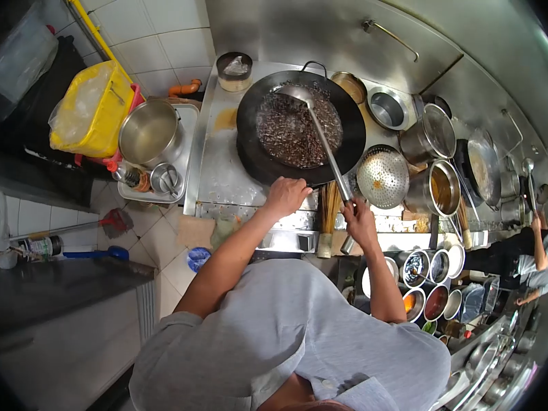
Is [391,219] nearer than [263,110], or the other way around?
[263,110]

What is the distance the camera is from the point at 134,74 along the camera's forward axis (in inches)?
35.74

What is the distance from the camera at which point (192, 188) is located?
754 millimetres

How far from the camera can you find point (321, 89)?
70.1cm

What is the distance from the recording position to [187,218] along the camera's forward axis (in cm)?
70.6

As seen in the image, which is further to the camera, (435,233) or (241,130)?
(435,233)

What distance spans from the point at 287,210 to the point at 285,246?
250mm

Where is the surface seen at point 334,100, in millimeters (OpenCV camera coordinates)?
(232, -396, 703)

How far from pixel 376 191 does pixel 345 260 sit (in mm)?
489

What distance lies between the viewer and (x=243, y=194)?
0.78 m

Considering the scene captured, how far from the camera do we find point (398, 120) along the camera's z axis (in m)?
0.88

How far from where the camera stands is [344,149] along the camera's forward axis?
656 millimetres

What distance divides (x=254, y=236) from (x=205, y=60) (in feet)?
3.43

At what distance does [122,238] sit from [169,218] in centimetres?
45.8

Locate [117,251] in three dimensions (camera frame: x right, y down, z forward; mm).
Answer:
(-1203, 371, 1266)

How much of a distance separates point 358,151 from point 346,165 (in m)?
0.07

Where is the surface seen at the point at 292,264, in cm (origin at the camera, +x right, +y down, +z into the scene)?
(4.0, 13.1, 45.4)

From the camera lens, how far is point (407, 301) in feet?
2.32

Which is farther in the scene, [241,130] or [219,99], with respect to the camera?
[219,99]

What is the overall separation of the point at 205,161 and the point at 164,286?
3.619ft

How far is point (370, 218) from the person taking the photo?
46.8cm
